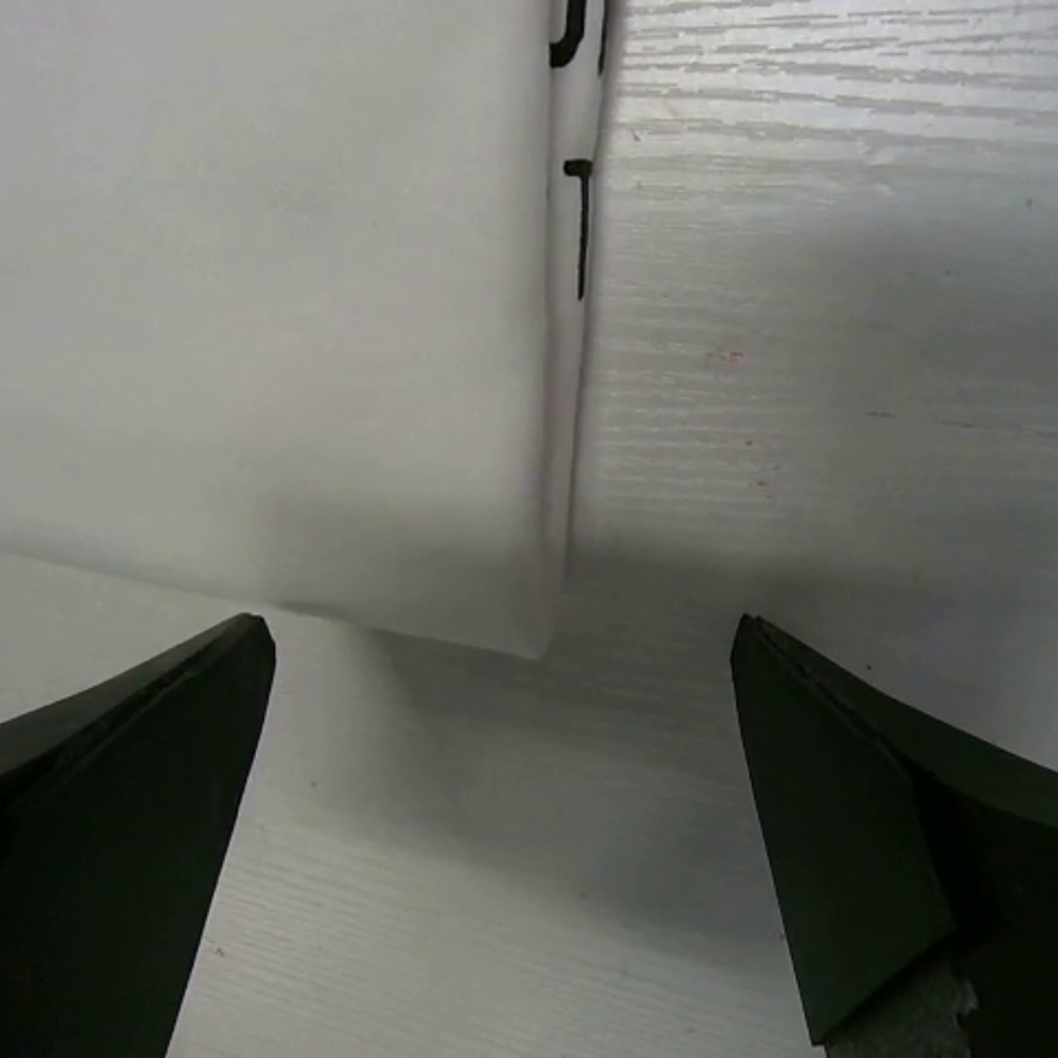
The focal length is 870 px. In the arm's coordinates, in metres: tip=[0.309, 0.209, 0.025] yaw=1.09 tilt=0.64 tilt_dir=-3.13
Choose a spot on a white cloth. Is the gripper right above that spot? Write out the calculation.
White cloth: at (208, 298)
Where the gripper would land: (526, 611)
Error right in the image ≈ -0.062 m
Error up in the image ≈ 0.054 m
Image right, in the arm's axes = (cos(yaw), sin(yaw)) = (cos(1.09), sin(1.09)) = (0.462, 0.887)
Image up, in the arm's axes = (-sin(yaw), cos(yaw)) = (-0.887, 0.462)
Move = error right × image right + error up × image up = -0.062 × (0.462, 0.887) + 0.054 × (-0.887, 0.462) = (-0.077, -0.030) m
Target = tip + move = (0.309, 0.209) + (-0.077, -0.030) = (0.232, 0.179) m
Length of the move = √((-0.077)² + (-0.030)²) = 0.083 m
Lined up (within 0.02 m)? 0.083 ≥ 0.02, so no
